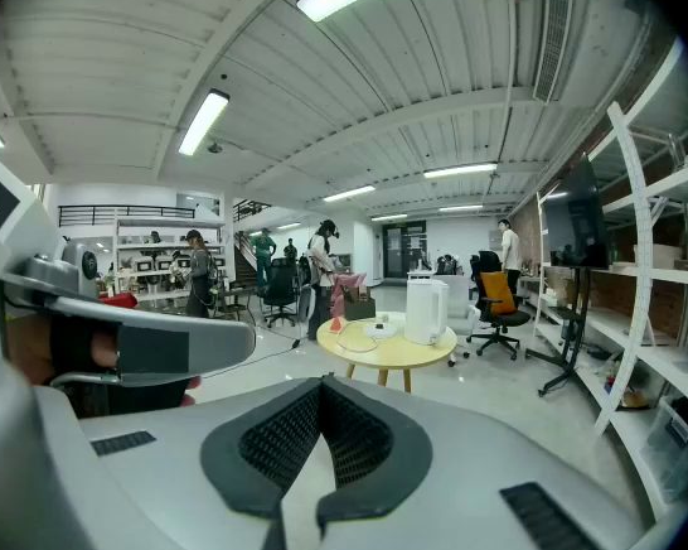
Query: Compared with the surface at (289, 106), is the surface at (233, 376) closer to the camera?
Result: yes
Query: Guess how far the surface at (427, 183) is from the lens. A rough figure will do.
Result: 4.3 m
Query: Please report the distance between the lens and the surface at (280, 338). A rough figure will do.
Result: 2.4 m
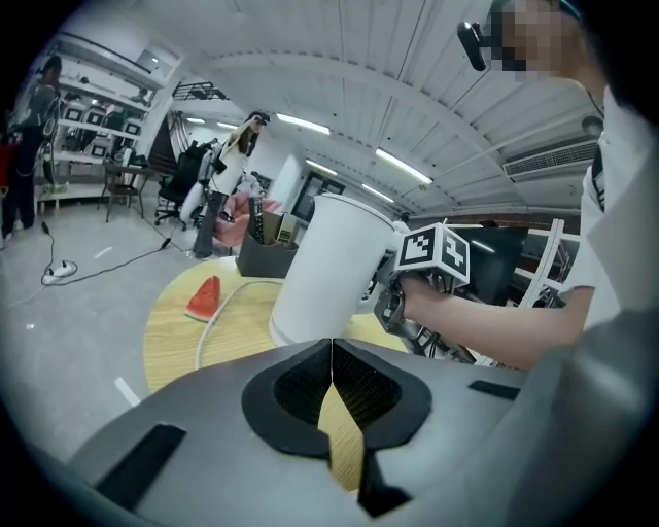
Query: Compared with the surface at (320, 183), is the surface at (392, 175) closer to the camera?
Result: yes
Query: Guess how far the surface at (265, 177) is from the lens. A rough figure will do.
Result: 4.4 m
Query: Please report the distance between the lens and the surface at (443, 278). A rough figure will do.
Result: 0.2 m
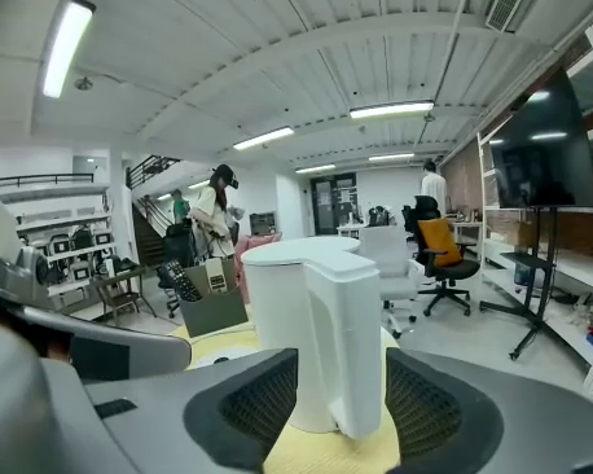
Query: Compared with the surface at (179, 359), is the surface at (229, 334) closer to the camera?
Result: no
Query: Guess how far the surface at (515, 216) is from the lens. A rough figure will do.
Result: 1.6 m
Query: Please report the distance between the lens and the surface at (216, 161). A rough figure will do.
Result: 4.8 m
